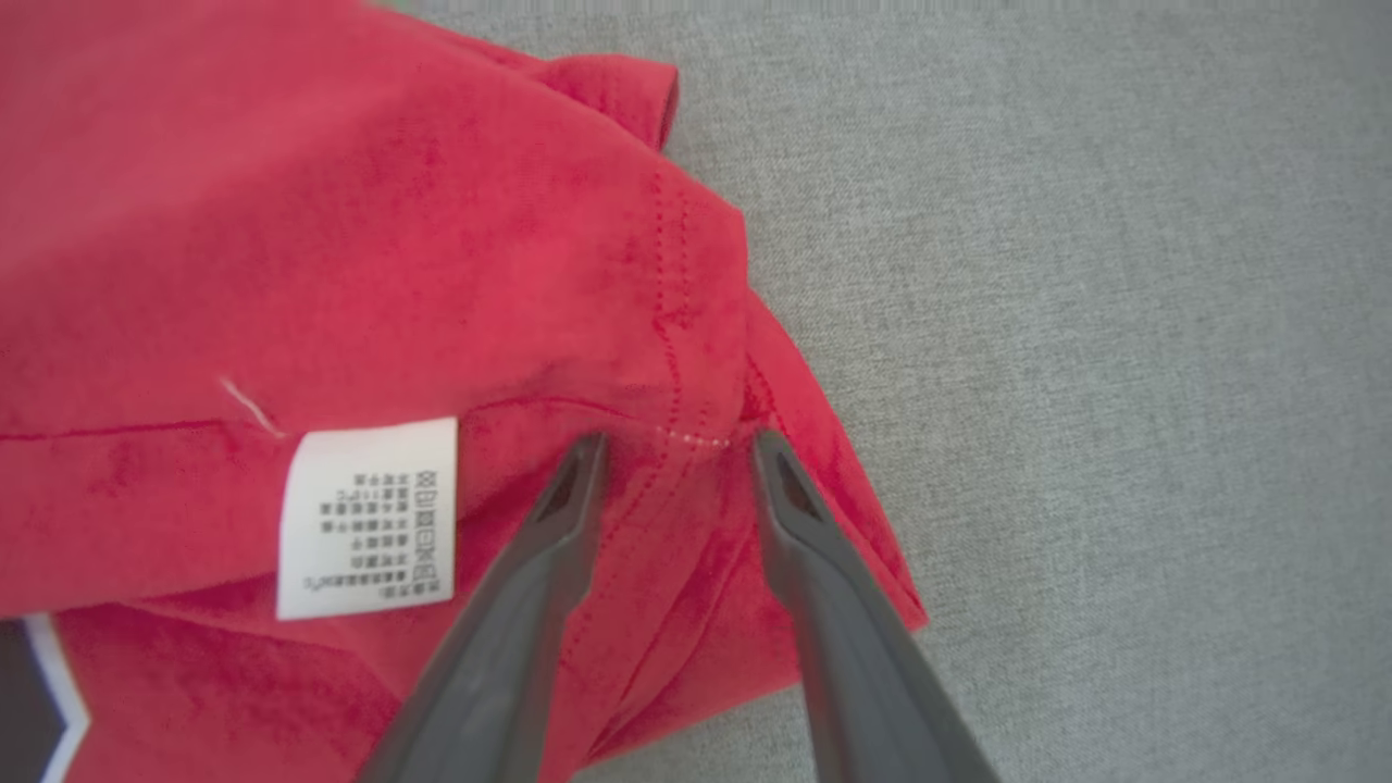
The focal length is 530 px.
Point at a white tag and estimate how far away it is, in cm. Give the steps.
Location: (365, 518)
Endpoints: (364, 613), (368, 430)
Size in the image = √((368 − 364)² + (613 − 430)²) = 183 px
Real size ≈ 3.3 cm
Distance from the camera = focal length × real size / size in the image = 530 × 3.3 / 183 = 9.6 cm
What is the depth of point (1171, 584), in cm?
12.9
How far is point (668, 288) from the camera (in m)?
0.106
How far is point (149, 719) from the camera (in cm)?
10.1
